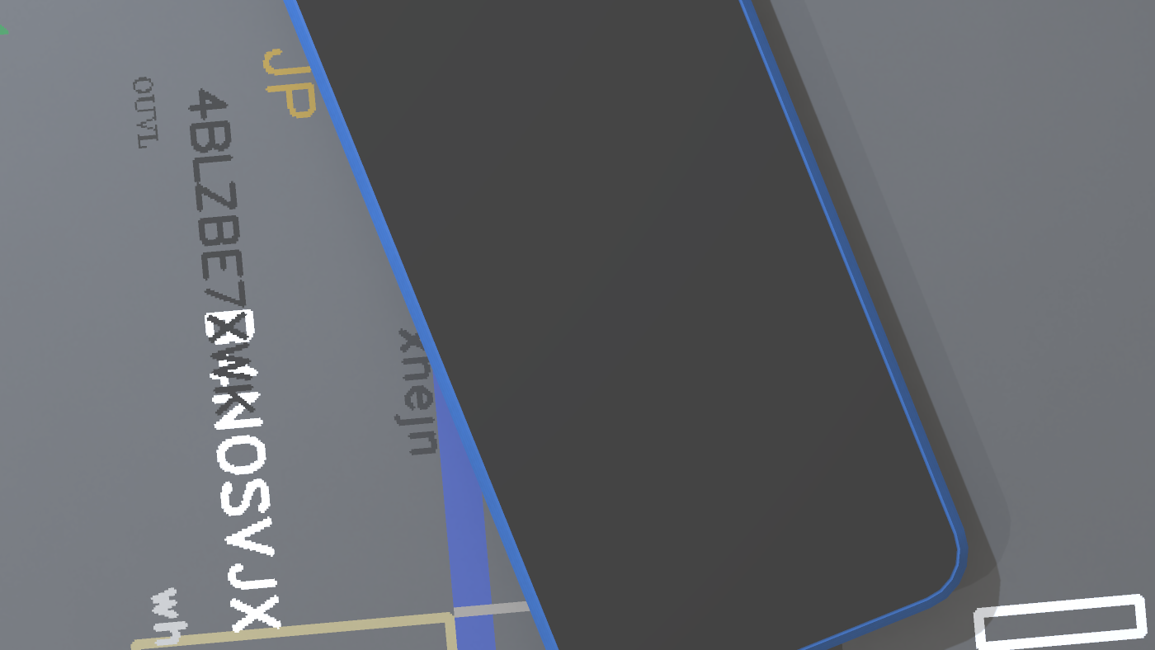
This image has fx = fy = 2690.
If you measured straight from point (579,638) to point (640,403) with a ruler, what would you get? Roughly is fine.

4 centimeters.

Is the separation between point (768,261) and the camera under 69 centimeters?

Yes.

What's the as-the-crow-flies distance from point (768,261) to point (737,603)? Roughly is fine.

5 centimeters.

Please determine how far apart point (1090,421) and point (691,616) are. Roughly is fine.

7 centimeters.

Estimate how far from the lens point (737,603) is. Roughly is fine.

42 centimeters.

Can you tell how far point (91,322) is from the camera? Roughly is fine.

43 centimeters.

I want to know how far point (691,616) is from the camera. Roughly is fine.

42 centimeters.

